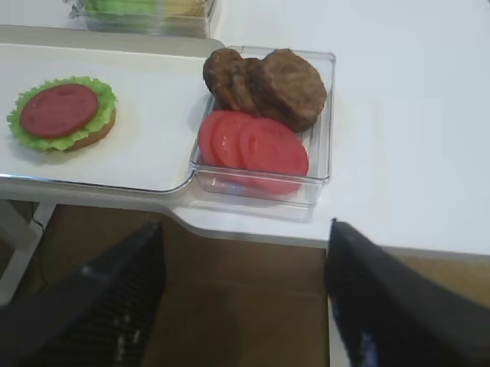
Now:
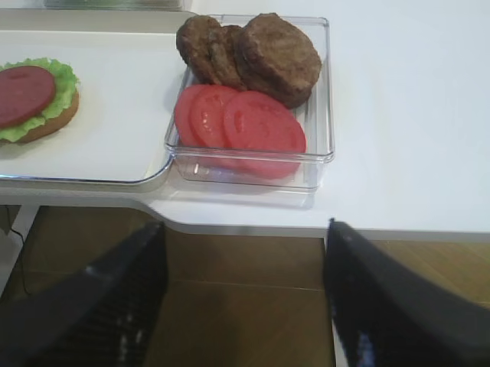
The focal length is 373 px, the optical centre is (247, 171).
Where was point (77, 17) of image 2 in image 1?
[115, 40]
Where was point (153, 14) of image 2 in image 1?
[182, 40]
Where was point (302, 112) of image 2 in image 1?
[308, 137]
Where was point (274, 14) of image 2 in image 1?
[288, 49]
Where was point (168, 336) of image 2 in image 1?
[173, 329]
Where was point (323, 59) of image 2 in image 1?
[328, 90]
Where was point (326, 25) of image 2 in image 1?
[333, 60]
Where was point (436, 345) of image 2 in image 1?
on the gripper
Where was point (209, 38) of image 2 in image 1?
[231, 70]
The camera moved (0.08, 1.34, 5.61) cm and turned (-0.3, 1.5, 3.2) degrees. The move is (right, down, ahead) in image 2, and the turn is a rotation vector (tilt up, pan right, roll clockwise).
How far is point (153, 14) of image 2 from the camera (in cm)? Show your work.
Match in image 1: (182, 40)
Lens distortion: small
With the camera's turn undone = (182, 40) rotated by (0.3, -1.5, -3.2) degrees = (164, 41)
Disparity in y = 41 - 14 = 27 px
Pixels from centre = 41 - 171 = -130 px
Depth = (focal length * move down - pixels from centre * move ahead) / disparity = (373 * 1.34 - (-130) * 5.61) / 27 = (499.82 - (-729.3)) / 27 = 1229.12 / 27 = 45.5 cm
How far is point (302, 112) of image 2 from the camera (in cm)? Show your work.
Match in image 1: (308, 137)
Lens distortion: small
With the camera's turn undone = (308, 137) rotated by (0.3, -1.5, -3.2) degrees = (296, 132)
Disparity in y = 132 - 112 = 20 px
Pixels from centre = 132 - 171 = -39 px
Depth = (focal length * move down - pixels from centre * move ahead) / disparity = (373 * 1.34 - (-39) * 5.61) / 20 = (499.82 - (-218.79)) / 20 = 718.61 / 20 = 35.9 cm
